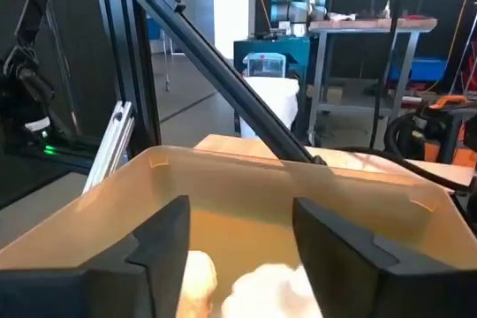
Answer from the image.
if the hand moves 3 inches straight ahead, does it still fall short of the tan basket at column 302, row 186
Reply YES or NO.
YES
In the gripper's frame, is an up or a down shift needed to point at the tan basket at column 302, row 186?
down
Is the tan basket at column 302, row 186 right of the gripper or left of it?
right
